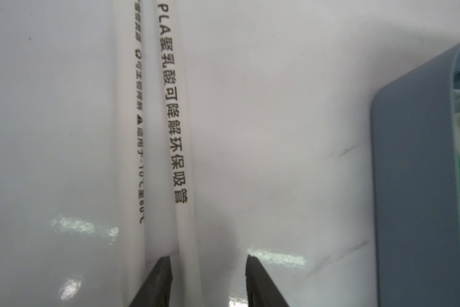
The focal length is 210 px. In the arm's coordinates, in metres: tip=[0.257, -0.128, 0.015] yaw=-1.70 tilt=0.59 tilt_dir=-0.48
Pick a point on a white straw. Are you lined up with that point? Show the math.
White straw: pixel (130, 70)
Spot straight below the gripper: (206, 264)
Gap right in the picture ~ -0.038 m
Gap up in the picture ~ 0.087 m
Picture right, in the arm's axes = (cos(yaw), sin(yaw)) = (cos(-1.70), sin(-1.70)) = (-0.129, -0.992)
Picture up, in the arm's axes = (-sin(yaw), cos(yaw)) = (0.992, -0.129)
Move = gap right * picture right + gap up * picture up = -0.038 * (-0.129, -0.992) + 0.087 * (0.992, -0.129) = (0.091, 0.026) m
Goal = tip + move = (0.257, -0.128) + (0.091, 0.026) = (0.348, -0.102) m
Distance to move = sqrt(0.091**2 + 0.026**2) = 0.095 m
Lined up (within 0.02 m)? 0.095 >= 0.02, so no
